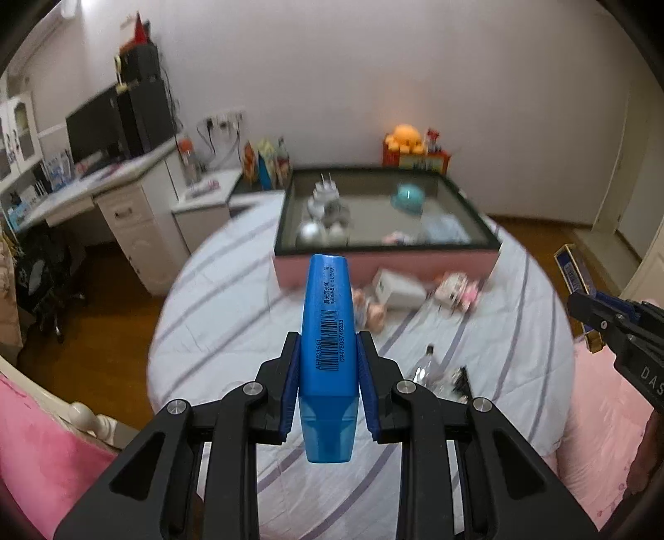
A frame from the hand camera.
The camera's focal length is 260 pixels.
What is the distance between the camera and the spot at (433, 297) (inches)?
Approximately 11 in.
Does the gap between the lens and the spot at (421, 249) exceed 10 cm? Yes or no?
Yes.
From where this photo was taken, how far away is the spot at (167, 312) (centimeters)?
Approximately 27 cm.
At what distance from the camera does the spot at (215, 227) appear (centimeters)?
Approximately 115 cm.
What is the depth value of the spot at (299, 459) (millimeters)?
Approximately 164 mm.
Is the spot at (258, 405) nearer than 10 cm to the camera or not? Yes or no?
Yes.
